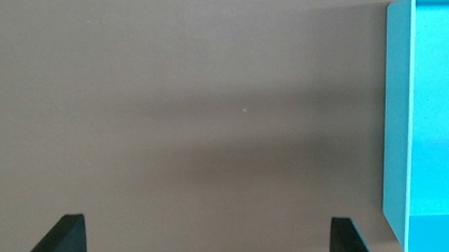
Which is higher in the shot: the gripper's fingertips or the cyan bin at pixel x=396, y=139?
the cyan bin at pixel x=396, y=139
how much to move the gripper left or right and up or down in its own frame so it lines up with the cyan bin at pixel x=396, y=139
0.209 m right; 0.059 m down
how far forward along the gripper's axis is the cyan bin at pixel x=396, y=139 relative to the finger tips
~0.344 m
